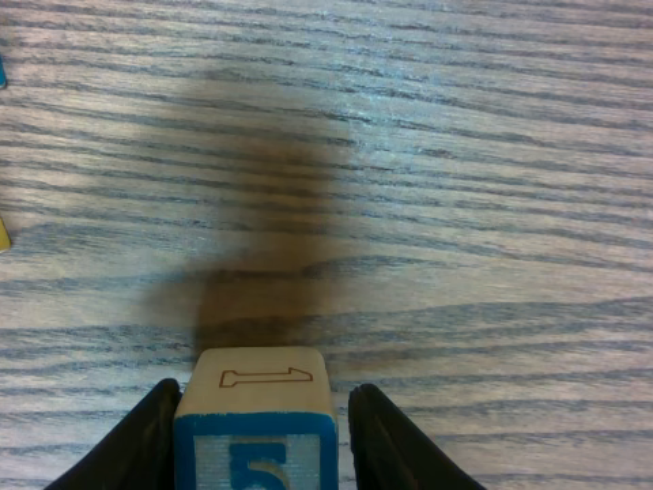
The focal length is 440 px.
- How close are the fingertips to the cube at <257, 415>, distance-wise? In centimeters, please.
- Roughly 2.3 cm.
